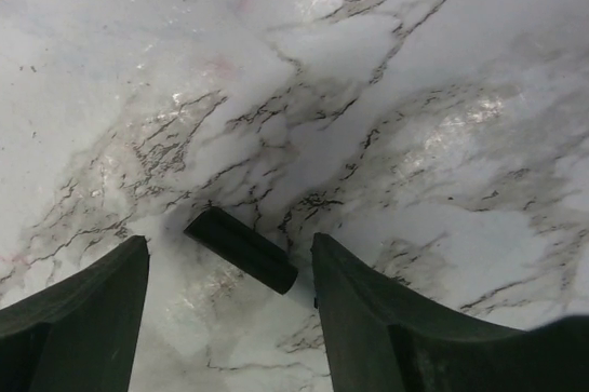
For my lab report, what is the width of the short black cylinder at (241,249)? Around 1.4 cm across.
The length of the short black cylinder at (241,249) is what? About 4.2 cm.
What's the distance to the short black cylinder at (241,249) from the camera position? Maybe 15.0 cm.
